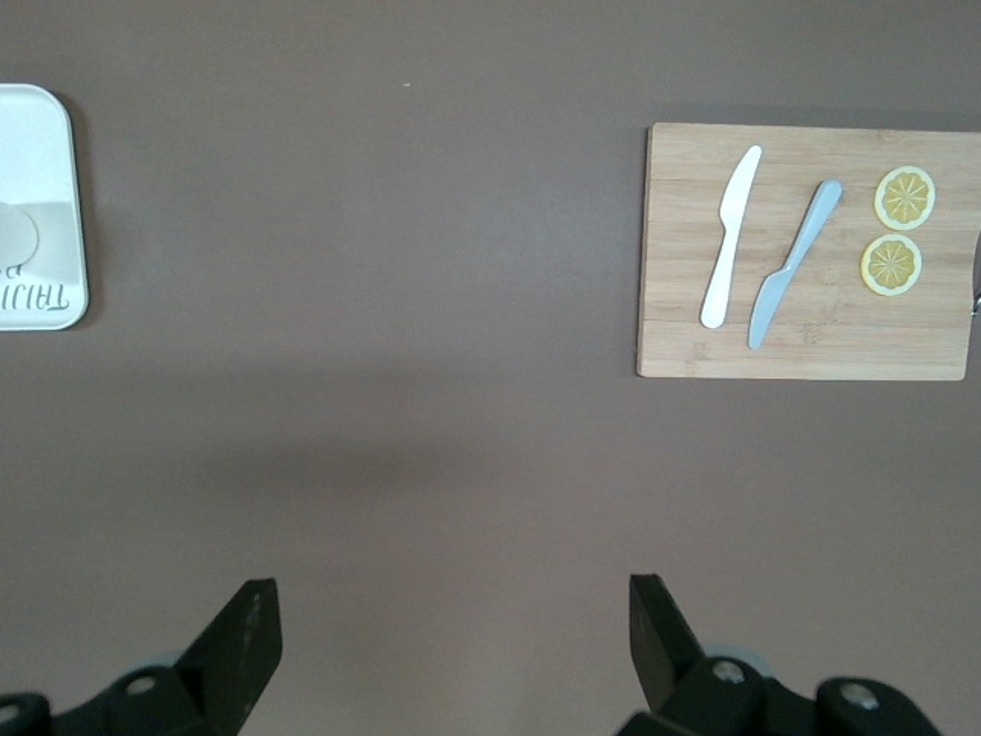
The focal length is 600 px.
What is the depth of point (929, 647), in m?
0.637
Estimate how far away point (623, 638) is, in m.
0.625
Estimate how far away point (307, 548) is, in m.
0.602
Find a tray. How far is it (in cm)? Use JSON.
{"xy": [39, 138], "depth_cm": 54.2}
